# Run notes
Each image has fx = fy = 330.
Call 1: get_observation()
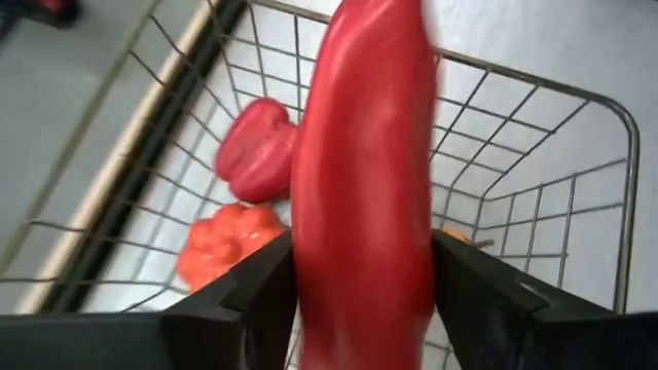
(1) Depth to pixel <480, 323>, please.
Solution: Approx. 72mm
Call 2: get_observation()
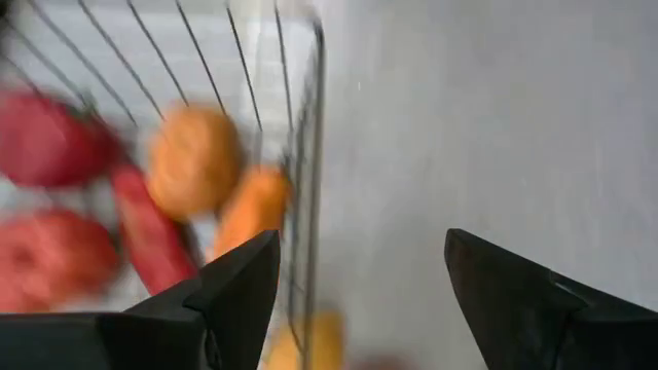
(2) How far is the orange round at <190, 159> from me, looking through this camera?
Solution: Approx. 240mm
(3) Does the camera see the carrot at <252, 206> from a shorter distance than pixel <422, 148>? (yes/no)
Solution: Yes
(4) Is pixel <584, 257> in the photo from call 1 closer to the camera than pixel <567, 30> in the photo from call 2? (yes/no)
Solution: Yes
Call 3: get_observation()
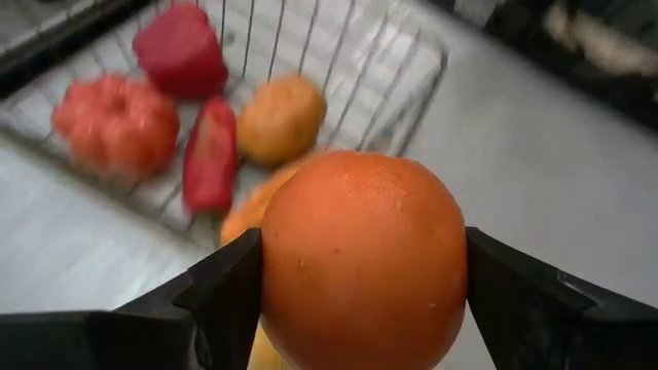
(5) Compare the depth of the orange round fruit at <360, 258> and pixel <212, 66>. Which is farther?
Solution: Pixel <212, 66>
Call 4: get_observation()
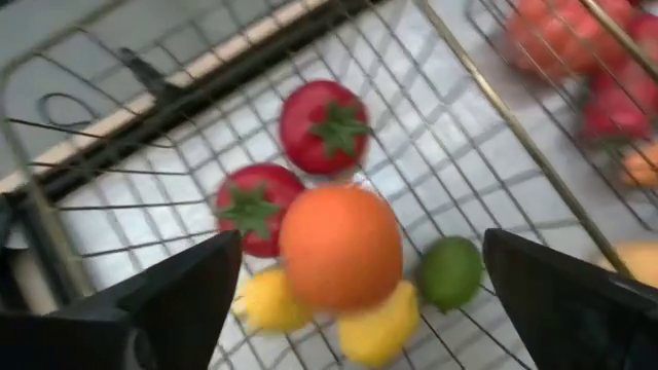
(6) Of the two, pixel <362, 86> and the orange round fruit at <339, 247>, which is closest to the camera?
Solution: The orange round fruit at <339, 247>
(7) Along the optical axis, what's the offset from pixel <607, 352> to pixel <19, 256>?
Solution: Approx. 210mm
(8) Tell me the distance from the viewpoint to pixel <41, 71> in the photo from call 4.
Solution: Approx. 310mm
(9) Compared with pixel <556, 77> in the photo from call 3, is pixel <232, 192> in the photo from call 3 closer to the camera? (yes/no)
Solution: Yes
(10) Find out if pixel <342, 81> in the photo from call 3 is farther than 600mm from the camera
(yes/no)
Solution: No
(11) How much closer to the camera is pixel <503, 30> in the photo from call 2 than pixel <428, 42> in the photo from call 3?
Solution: 97mm
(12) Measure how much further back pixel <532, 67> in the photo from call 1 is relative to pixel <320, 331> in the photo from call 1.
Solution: Approx. 229mm
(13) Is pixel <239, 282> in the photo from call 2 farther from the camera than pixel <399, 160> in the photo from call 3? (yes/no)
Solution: No
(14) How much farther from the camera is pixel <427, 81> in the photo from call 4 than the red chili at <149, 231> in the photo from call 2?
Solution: 41mm
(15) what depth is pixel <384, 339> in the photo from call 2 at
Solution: Approx. 275mm
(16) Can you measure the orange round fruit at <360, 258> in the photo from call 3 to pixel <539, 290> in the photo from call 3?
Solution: Approx. 39mm
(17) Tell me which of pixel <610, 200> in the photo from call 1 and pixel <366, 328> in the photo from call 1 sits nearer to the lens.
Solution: Pixel <366, 328> in the photo from call 1
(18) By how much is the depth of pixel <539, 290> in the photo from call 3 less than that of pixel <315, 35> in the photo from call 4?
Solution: 231mm
